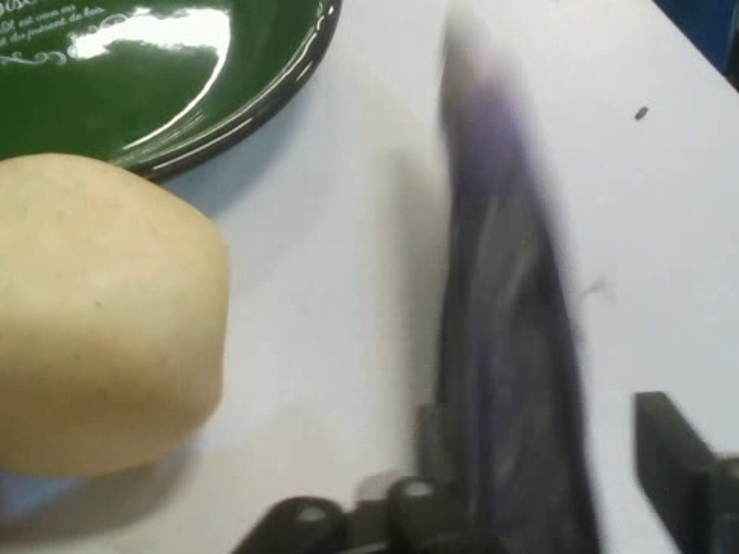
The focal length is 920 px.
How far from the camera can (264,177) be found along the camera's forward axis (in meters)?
0.308

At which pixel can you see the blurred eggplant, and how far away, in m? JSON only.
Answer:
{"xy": [504, 371], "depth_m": 0.255}

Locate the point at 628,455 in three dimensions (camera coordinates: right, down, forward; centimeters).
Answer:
(7.5, 5.2, 26.6)

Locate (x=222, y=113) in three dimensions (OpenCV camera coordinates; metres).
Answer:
(-0.047, -0.053, 0.299)

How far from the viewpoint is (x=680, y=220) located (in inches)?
12.76

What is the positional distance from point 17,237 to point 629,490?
0.175 m

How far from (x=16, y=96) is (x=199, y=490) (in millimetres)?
153

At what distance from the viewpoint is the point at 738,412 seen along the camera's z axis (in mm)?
281

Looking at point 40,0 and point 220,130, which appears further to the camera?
point 40,0

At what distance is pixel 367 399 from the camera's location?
0.869 ft

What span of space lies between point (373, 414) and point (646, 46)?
0.208 meters

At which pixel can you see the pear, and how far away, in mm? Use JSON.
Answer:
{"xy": [41, 309], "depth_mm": 197}

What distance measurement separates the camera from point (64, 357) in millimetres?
198

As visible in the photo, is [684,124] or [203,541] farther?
[684,124]

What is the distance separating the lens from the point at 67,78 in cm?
31.8

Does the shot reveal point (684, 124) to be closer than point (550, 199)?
No

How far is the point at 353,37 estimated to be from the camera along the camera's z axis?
1.163ft

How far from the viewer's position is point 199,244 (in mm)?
226

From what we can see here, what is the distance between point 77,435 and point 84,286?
0.034 meters
